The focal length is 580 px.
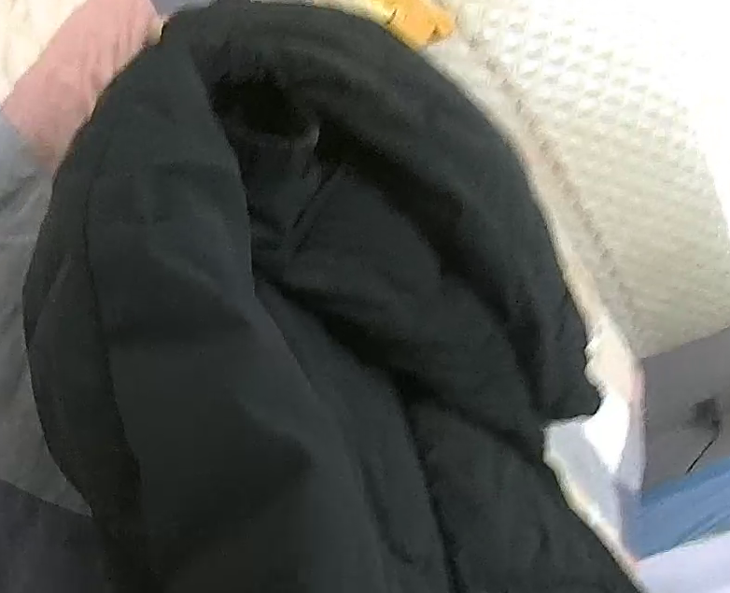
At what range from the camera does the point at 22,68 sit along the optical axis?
0.883ft

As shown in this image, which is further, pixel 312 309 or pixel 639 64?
pixel 639 64

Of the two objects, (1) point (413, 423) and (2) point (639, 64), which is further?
(2) point (639, 64)

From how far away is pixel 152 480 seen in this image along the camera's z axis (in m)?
0.09

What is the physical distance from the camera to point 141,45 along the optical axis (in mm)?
389

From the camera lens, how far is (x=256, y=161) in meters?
0.28

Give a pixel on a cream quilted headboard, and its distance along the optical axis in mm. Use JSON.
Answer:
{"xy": [605, 87], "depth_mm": 1115}

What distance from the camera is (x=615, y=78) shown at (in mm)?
1100

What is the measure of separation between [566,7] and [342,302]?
3.375 feet

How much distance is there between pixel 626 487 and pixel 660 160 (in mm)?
753

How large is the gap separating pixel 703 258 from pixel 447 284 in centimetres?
125.3

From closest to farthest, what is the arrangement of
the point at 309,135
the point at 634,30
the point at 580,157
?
the point at 309,135 → the point at 634,30 → the point at 580,157

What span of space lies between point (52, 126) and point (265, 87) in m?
0.12

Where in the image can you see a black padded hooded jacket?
[306,367]

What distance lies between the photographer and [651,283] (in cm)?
137.5

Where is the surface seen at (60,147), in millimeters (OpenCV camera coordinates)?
(-160, -91, 276)

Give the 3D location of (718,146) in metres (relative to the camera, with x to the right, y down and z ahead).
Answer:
(0.863, -0.437, 1.213)

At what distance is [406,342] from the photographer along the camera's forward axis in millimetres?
346

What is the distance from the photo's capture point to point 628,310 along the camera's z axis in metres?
1.43
